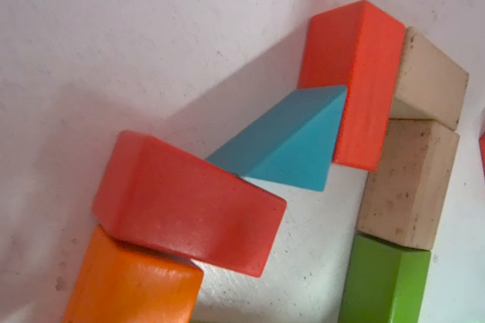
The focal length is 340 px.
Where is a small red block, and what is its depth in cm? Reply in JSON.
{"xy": [353, 50], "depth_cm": 13.2}
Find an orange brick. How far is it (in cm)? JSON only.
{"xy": [135, 291], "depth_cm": 9.7}
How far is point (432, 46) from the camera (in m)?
0.157
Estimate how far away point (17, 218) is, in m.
0.105
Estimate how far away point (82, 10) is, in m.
0.106
